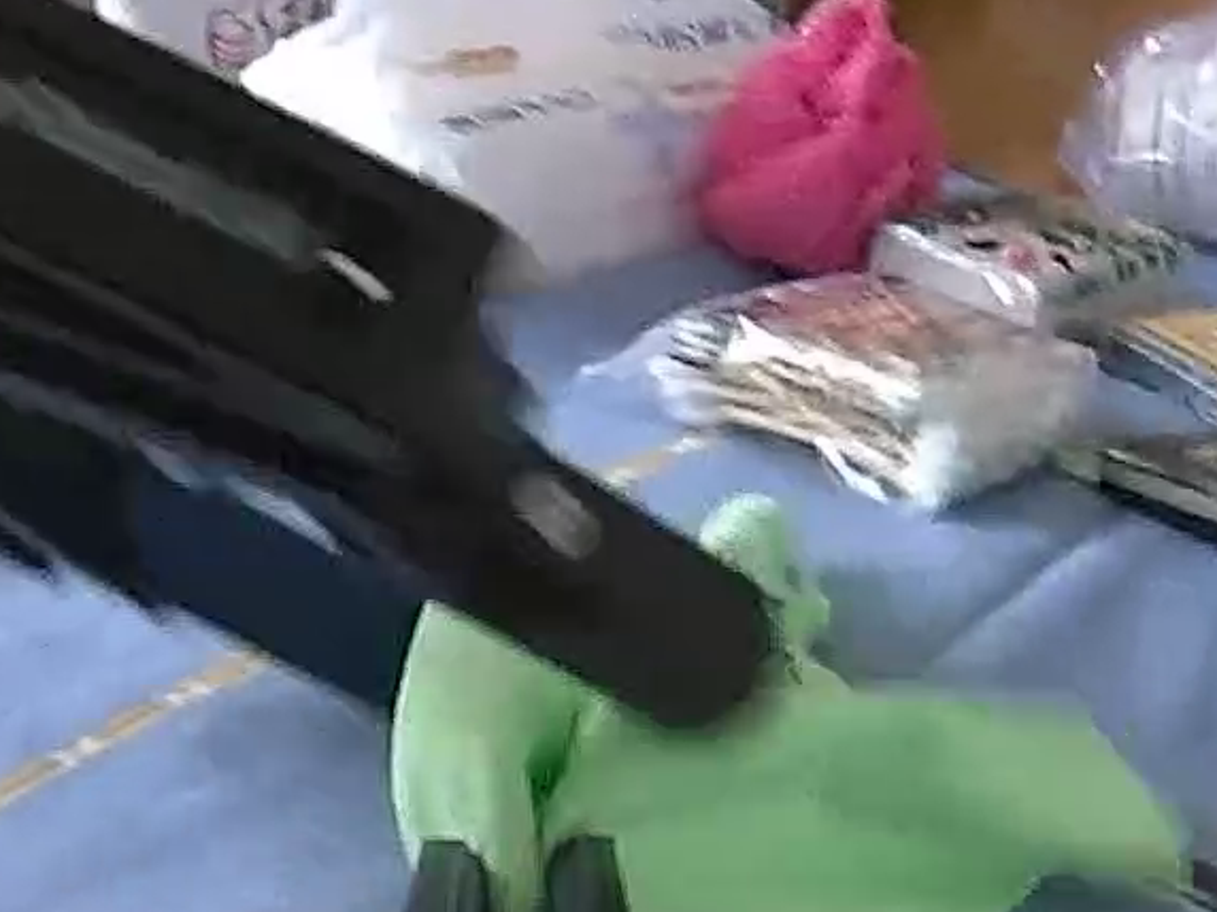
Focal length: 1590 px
the green cloth at (943, 840) is the destination; in depth from the camera, the pink fluffy cloth at (824, 149) goes closer
Sliding the green cloth at (943, 840) over to the pink fluffy cloth at (824, 149) would move it in the image in this vertical direction: up.
